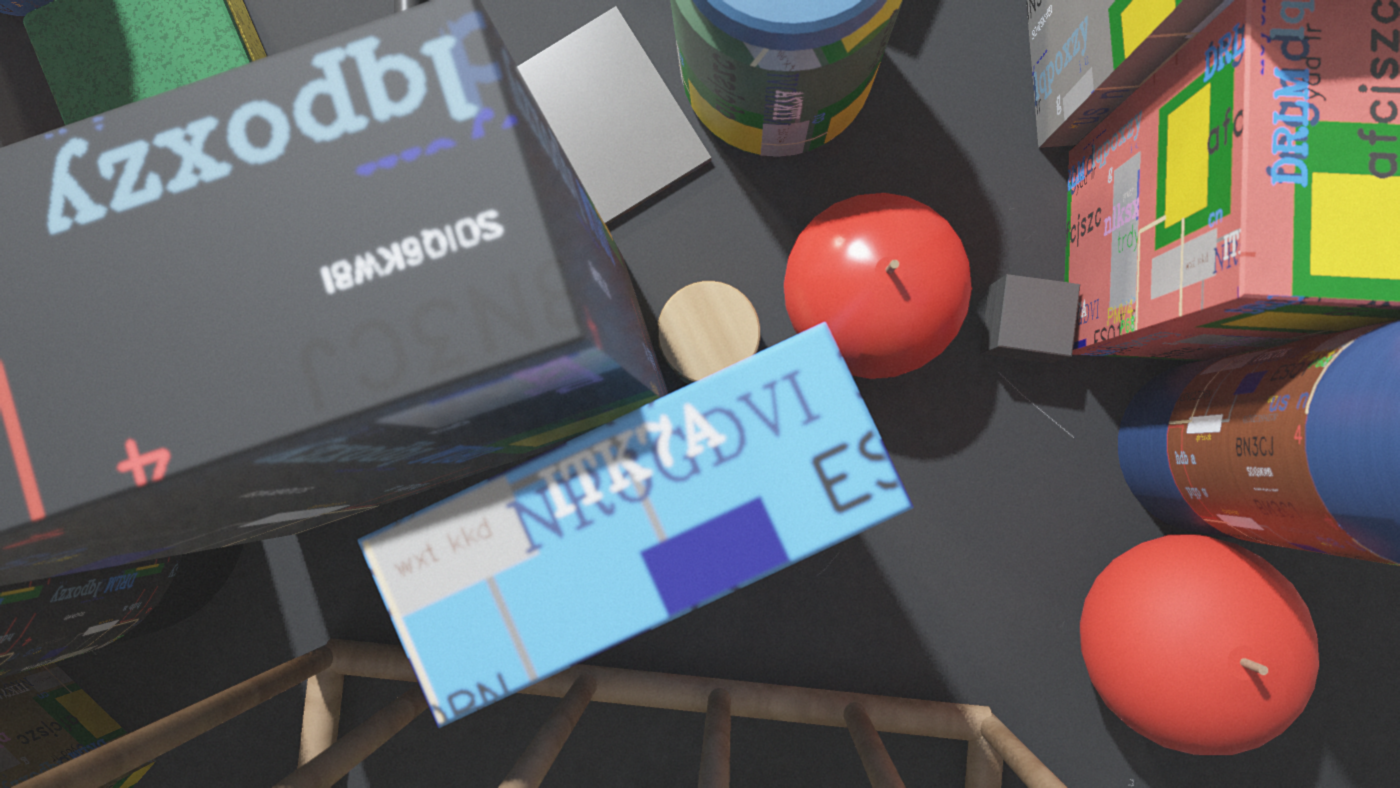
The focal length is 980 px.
Can I get the width of the box @ (634, 524)? I need it in centimetres. Tell me briefly. Answer: My estimate is 3.4 centimeters.
How far does the camera sit from the cylinder? I need it in centimetres. Tell me briefly. Answer: Approximately 32.4 centimeters.
How far from the camera would you say the box @ (634, 524) is? I need it in centimetres. Tell me briefly. Answer: About 16.7 centimeters.
the cube @ (1030, 319), width
I need it in centimetres. Tell me briefly. Answer: That'd be about 3.0 centimeters.
Compute the real length of the box @ (634, 524). I need it in centimetres. Tell me briefly. Answer: Looks like 8.8 centimeters.
What is the depth value of the tile @ (613, 115)? I need it in centimetres. Tell me briefly. Answer: Depth: 35.9 centimeters.
What is the Euclidean distance between the cube @ (1030, 319) and the cylinder @ (707, 330)? I need it in centimetres. Tell me briefly. Answer: Roughly 10.8 centimeters.
